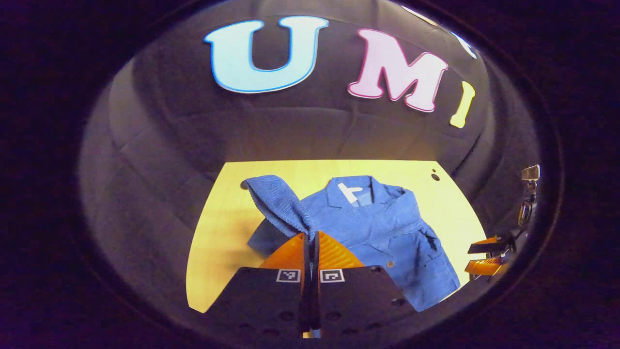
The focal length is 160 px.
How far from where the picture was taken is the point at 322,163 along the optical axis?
58.2cm

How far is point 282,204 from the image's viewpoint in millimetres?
159

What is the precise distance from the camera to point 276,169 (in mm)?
543

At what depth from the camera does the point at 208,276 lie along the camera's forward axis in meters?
0.251

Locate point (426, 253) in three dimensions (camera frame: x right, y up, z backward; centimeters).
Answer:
(32.1, -23.6, -28.4)

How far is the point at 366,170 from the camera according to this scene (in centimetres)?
57.0

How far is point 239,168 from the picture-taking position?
536 millimetres

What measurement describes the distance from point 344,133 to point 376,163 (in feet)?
0.733

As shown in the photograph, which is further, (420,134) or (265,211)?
(420,134)

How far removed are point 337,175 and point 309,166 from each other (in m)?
0.111

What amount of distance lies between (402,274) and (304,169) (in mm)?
491

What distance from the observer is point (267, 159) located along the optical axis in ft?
1.847

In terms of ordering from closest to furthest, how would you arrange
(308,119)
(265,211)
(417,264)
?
(265,211) < (417,264) < (308,119)

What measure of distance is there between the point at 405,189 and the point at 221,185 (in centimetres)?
64.4

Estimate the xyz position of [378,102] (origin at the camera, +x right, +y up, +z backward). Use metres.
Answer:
(0.208, 0.261, -0.387)

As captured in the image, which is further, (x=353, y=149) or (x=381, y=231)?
(x=353, y=149)

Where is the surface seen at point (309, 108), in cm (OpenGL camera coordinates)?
(0.0, 22.7, -40.4)

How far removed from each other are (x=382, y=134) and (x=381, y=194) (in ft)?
0.809

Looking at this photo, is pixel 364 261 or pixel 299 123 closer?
pixel 364 261

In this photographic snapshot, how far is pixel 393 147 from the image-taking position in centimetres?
56.5

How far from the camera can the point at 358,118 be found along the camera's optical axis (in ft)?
1.439

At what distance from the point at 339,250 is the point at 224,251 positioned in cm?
36.0

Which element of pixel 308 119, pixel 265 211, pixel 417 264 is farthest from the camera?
pixel 308 119
